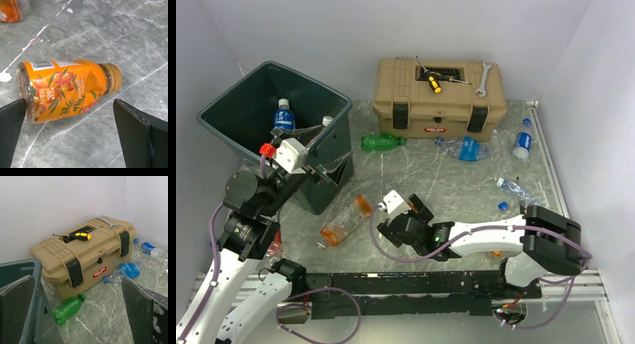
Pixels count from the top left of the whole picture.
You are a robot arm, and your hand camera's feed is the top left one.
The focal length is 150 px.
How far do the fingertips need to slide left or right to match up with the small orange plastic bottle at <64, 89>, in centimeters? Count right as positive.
-0.5
